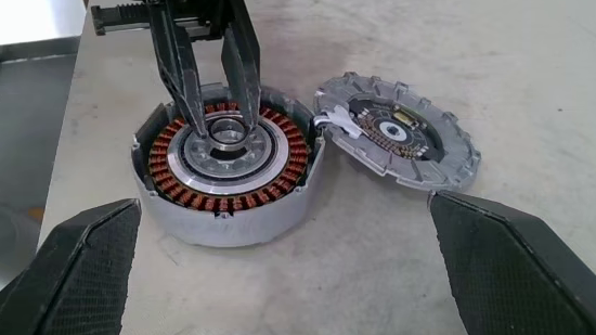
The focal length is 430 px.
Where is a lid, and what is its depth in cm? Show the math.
Position in the image: (389, 128)
Edges: (323, 86), (472, 179)
Span in the image = √((472 − 323)² + (179 − 86)²) = 176 px
Real span ≈ 8.7 cm
Depth = focal length × real span ÷ span in the image = 430 × 8.7 ÷ 176 = 21.3 cm
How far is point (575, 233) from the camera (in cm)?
19.8
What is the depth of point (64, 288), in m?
0.064
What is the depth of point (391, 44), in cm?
30.8
